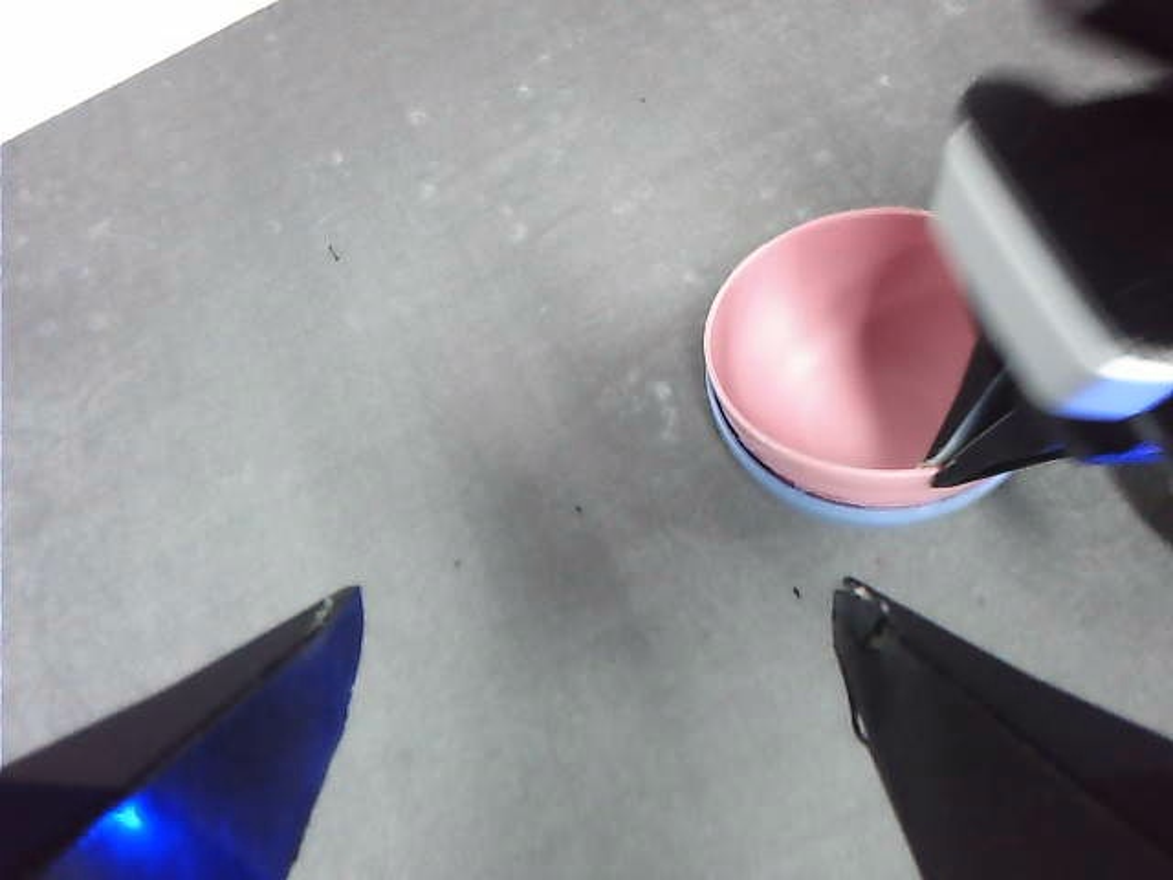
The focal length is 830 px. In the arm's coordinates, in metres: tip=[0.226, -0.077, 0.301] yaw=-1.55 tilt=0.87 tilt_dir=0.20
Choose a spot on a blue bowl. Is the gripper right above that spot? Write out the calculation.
Blue bowl: pixel (836, 512)
Going straight down, the gripper lands at: (736, 795)
Error right in the picture ≈ 0.061 m
Error up in the picture ≈ 0.123 m
Picture right, in the arm's axes = (cos(yaw), sin(yaw)) = (cos(-1.55), sin(-1.55)) = (0.021, -1.000)
Picture up, in the arm's axes = (-sin(yaw), cos(yaw)) = (1.000, 0.021)
Move = error right × picture right + error up × picture up = 0.061 × (0.021, -1.000) + 0.123 × (1.000, 0.021) = (0.124, -0.058) m
Goal = tip + move = (0.226, -0.077) + (0.124, -0.058) = (0.350, -0.135) m
Distance to move = √(0.124² + (-0.058)²) = 0.137 m
Lined up (within 0.02 m)? 0.137 ≥ 0.02, so no
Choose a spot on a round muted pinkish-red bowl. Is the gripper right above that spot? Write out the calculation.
Round muted pinkish-red bowl: pixel (840, 334)
Going straight down, the gripper lands at: (736, 795)
Error right in the picture ≈ 0.077 m
Error up in the picture ≈ 0.224 m
Picture right, in the arm's axes = (cos(yaw), sin(yaw)) = (cos(-1.55), sin(-1.55)) = (0.021, -1.000)
Picture up, in the arm's axes = (-sin(yaw), cos(yaw)) = (1.000, 0.021)
Move = error right × picture right + error up × picture up = 0.077 × (0.021, -1.000) + 0.224 × (1.000, 0.021) = (0.226, -0.072) m
Goal = tip + move = (0.226, -0.077) + (0.226, -0.072) = (0.452, -0.149) m
Distance to move = √(0.226² + (-0.072)²) = 0.237 m
Lined up (within 0.02 m)? 0.237 ≥ 0.02, so no
